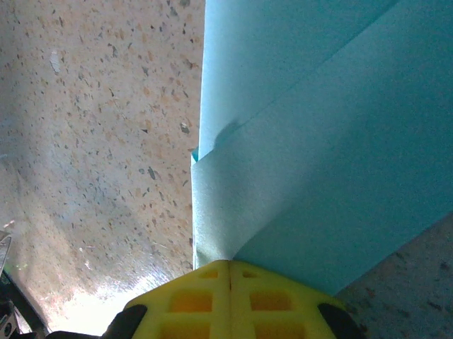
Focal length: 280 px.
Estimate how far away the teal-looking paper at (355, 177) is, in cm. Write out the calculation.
Real size ≈ 4.1 cm
Edges: (288, 89), (405, 242)
Size in pixels = √((405 − 288)² + (242 − 89)²) = 193 px
Distance = focal length × real size / size in pixels = 280 × 4.1 / 193 = 5.9 cm
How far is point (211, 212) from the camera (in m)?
0.09
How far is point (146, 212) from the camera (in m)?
0.11
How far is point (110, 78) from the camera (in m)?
0.10
